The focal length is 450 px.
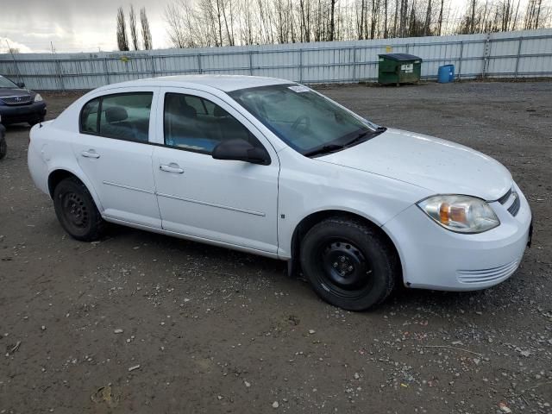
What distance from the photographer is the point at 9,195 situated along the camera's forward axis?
6527 mm

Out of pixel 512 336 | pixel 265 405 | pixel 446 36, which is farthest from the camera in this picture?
pixel 446 36

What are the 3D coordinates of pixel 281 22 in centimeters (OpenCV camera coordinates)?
(41, -1334, 3250)

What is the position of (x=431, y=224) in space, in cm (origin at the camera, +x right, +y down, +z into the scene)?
(98, 11, 281)

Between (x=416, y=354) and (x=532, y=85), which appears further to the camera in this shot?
(x=532, y=85)

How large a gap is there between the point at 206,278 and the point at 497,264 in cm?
225

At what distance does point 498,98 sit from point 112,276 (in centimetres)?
1463

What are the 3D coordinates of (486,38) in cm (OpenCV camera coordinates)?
(1003, -802, 2133)

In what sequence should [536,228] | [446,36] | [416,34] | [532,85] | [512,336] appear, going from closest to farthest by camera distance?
[512,336], [536,228], [532,85], [446,36], [416,34]

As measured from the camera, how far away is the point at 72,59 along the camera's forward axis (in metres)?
23.9

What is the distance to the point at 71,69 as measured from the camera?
78.8 ft

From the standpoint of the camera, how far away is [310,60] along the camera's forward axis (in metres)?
22.9

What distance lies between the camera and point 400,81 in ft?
67.0

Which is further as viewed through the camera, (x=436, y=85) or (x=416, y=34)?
(x=416, y=34)

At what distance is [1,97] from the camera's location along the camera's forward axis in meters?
11.6

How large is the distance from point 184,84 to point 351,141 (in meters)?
1.50

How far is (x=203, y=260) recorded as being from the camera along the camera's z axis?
4.18 m

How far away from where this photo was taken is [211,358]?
2.85 m

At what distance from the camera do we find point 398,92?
721 inches

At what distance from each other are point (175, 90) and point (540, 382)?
3.33 metres

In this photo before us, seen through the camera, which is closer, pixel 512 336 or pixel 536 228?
pixel 512 336

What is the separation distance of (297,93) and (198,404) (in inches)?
109

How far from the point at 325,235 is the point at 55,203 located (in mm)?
3104
